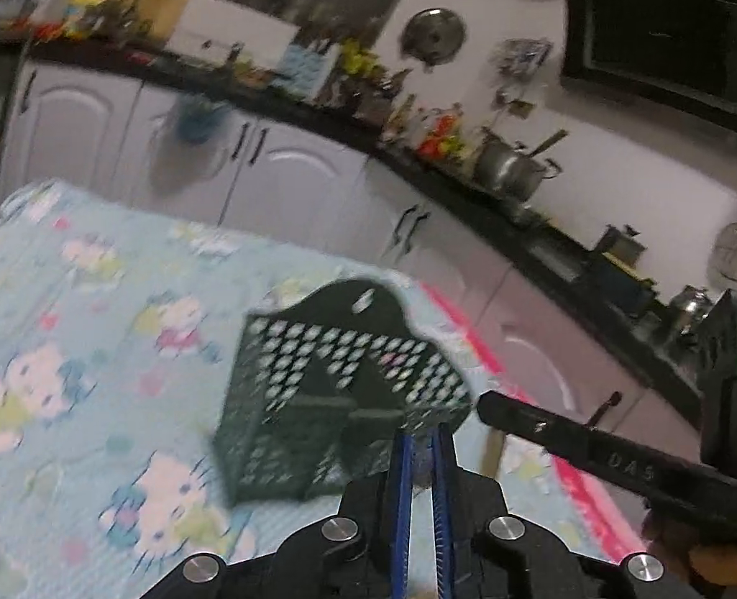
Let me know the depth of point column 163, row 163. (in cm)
128 cm
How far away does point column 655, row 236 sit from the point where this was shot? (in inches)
44 in
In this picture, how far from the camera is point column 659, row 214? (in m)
1.12 m
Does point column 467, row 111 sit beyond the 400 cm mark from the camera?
No
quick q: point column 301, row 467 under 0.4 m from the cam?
Yes
